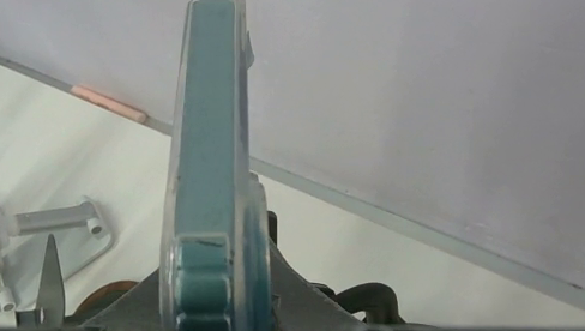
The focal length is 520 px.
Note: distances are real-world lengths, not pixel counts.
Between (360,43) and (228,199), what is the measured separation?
0.756ft

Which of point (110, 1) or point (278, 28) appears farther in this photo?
point (110, 1)

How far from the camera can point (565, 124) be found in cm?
25.6

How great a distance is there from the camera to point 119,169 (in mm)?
510

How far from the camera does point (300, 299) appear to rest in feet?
0.30

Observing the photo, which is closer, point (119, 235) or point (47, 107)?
point (119, 235)

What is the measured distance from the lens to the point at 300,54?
0.33m

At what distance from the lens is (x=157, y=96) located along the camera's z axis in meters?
0.51

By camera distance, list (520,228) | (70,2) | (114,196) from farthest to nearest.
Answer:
(114,196)
(70,2)
(520,228)

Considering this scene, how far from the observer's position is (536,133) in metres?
0.27

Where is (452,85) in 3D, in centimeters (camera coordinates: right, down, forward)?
(8.1, -4.1, 27.8)

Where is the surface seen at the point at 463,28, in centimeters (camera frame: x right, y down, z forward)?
(7.5, -6.1, 24.3)

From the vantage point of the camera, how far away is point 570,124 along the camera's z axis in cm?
25.5

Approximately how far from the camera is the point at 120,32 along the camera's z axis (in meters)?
0.44

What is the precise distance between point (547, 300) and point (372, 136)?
0.15 meters

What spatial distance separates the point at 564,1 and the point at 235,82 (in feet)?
0.55

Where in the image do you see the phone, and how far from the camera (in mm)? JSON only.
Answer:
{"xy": [209, 163], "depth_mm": 79}

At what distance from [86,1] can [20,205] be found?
229mm
